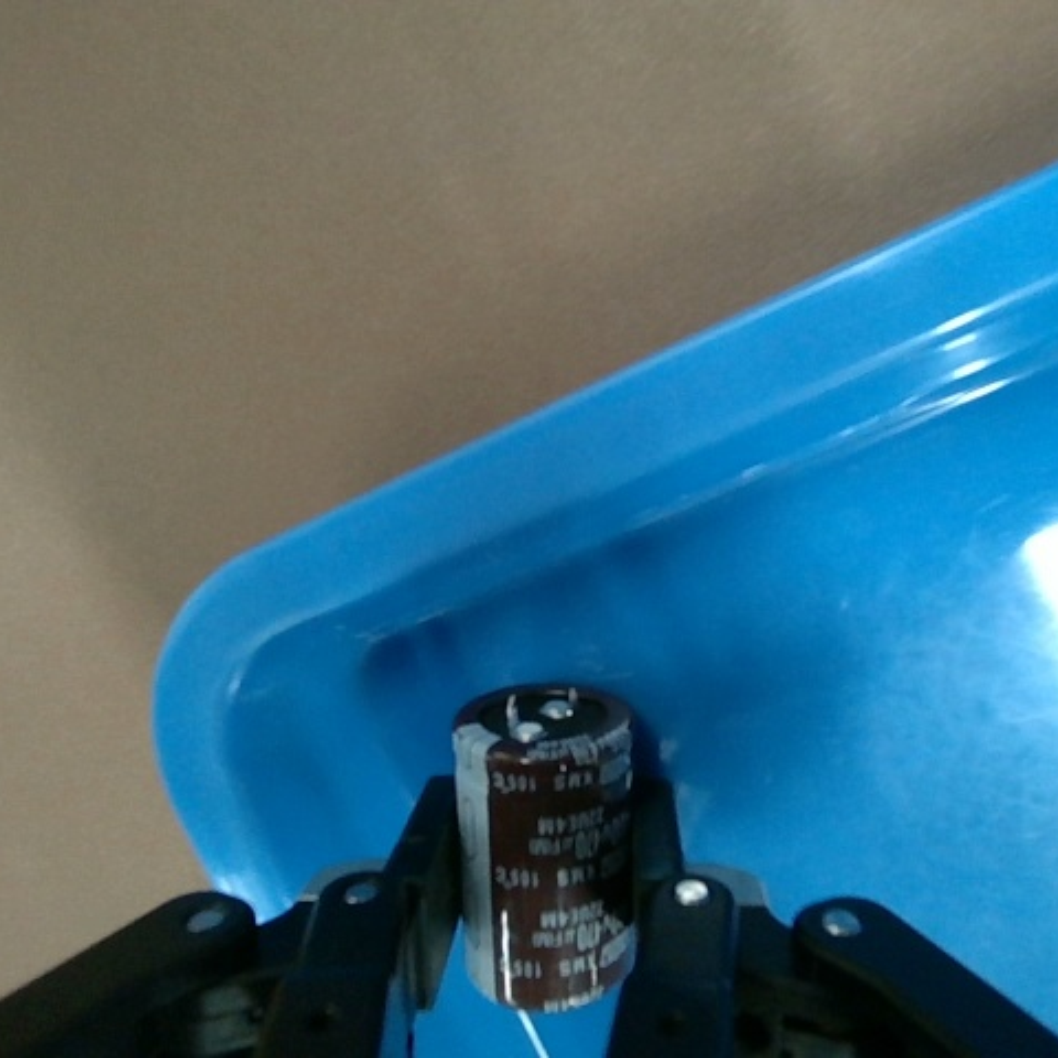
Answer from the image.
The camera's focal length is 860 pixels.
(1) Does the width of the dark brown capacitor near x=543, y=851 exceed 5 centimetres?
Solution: No
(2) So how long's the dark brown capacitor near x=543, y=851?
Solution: About 5.2 centimetres
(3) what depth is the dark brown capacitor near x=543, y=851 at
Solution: About 13.2 centimetres
